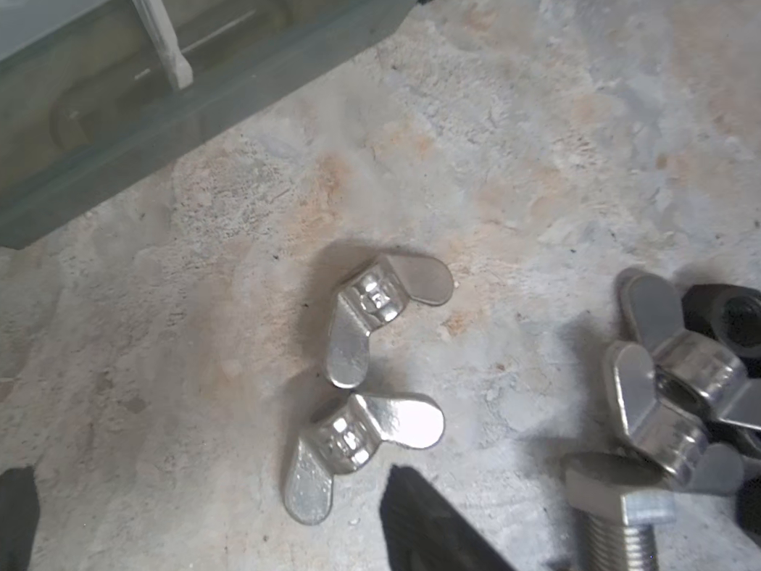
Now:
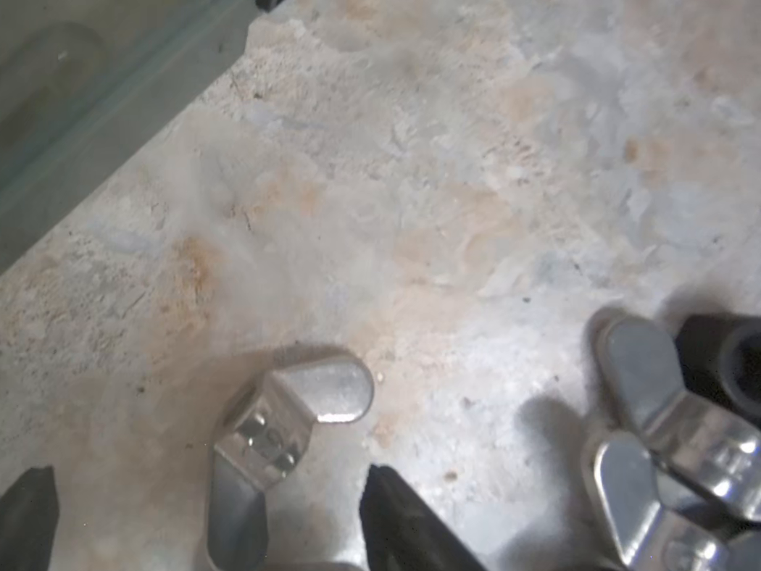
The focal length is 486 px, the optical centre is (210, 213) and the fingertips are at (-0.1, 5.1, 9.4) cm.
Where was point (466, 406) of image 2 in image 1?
[518, 318]
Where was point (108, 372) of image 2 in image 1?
[253, 240]
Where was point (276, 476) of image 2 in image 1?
[380, 323]
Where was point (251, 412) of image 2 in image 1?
[366, 274]
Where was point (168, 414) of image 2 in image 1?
[293, 279]
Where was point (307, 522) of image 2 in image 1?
[387, 377]
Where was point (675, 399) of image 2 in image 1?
[676, 334]
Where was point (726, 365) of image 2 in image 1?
[716, 313]
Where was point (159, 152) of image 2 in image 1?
[316, 91]
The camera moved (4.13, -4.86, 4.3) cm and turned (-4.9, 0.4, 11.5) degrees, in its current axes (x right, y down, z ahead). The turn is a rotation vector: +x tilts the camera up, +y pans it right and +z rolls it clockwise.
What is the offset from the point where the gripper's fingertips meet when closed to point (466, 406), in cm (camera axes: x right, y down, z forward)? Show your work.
Match in image 1: (518, 318)
Lens distortion: small
Corrected for the turn = (518, 318) rotated by (4.9, -0.4, -11.5) degrees = (521, 213)
Shift in y = 213 - 406 = -193 px
Pixels from centre = 213 - 213 = 0 px
Depth = (focal length · move down - pixels from centre · move ahead) / shift = (486 · (-4.86) - 0 · 4.3) / (-193) = (-2361.96 - 0) / (-193) = -2361.96 / (-193) = 12.2 cm
Right of the camera ≈ 6.5 cm
Down from the camera ≈ 4.5 cm
Offset = (right, down, depth) - fingertips = (6.5, 4.5, 12.2) - (-0.1, 5.1, 9.4) = (6.6, -0.6, 2.8) cm
Would closing now pinch that exact spot? no
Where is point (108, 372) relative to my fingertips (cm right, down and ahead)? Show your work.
Match in image 1: (253, 240)
Lens distortion: small
Corrected for the turn = (253, 240) rotated by (4.9, -0.4, -11.5) degrees = (250, 190)
Shift in y = 190 - 372 = -182 px
Pixels from centre = 190 - 213 = -23 px
Depth = (focal length · move down - pixels from centre · move ahead) / shift = (486 · (-4.86) - (-23) · 4.3) / (-182) = (-2361.96 - (-98.9)) / (-182) = -2263.06 / (-182) = 12.4 cm
Right of the camera ≈ -2.6 cm
Down from the camera ≈ 3.8 cm
Offset = (right, down, depth) - fingertips = (-2.6, 3.8, 12.4) - (-0.1, 5.1, 9.4) = (-2.5, -1.3, 3.0) cm
Would closing now pinch that exact spot? no
